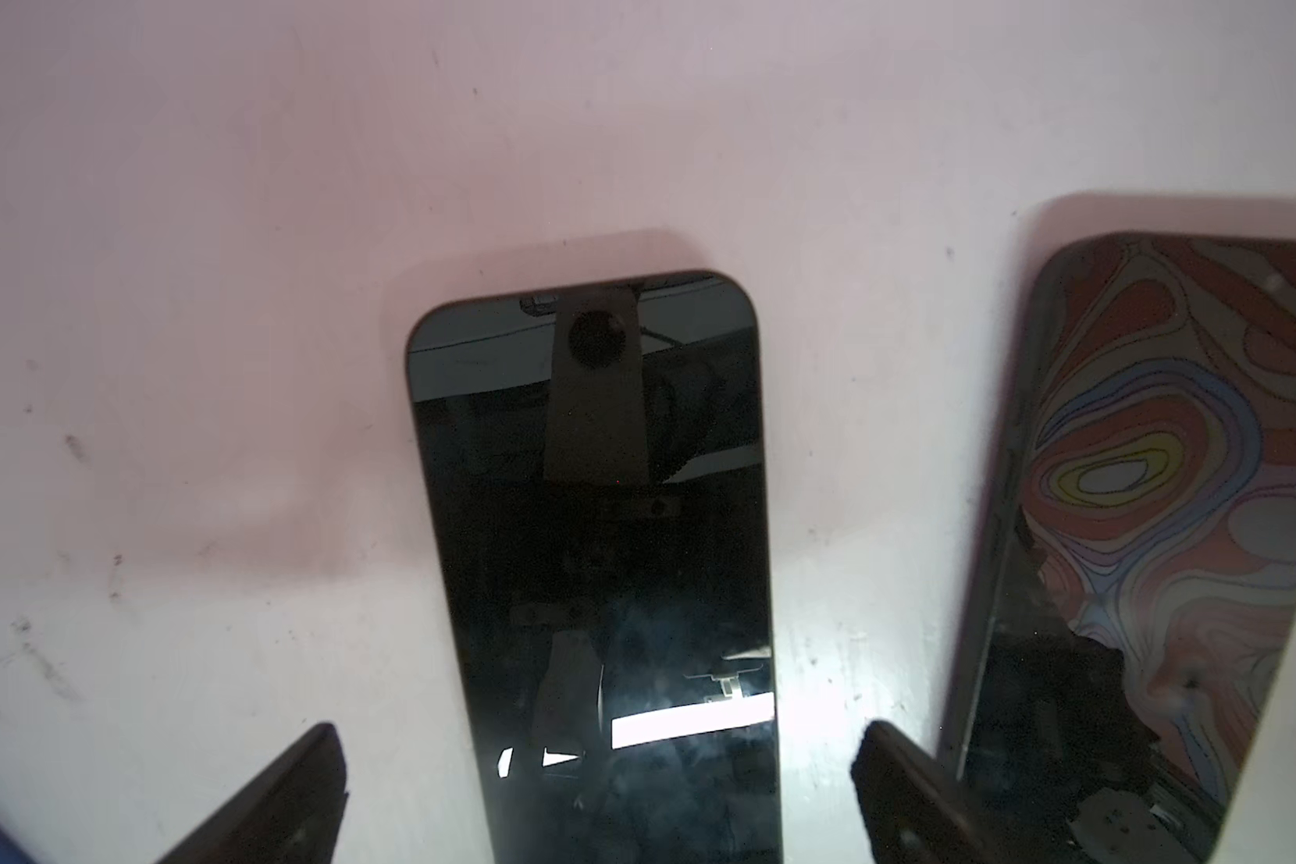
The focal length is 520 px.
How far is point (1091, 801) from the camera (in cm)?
13.3
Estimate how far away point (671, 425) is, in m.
0.11
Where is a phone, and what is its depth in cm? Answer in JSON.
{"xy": [586, 395], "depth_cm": 10.9}
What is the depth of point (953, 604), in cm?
12.7
